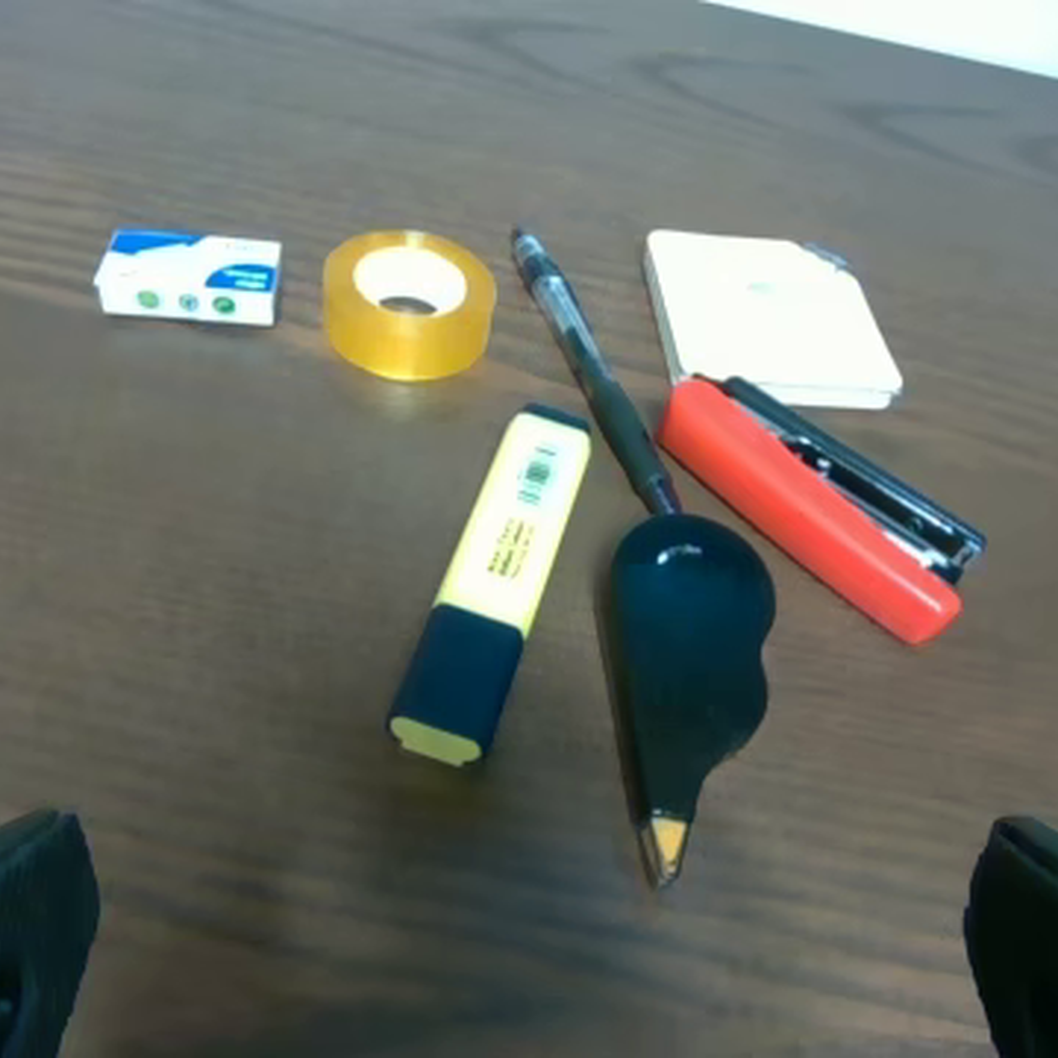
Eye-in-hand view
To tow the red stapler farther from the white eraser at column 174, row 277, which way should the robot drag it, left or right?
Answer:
right
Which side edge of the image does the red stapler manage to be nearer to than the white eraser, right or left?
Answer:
right
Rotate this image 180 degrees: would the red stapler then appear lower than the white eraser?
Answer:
no
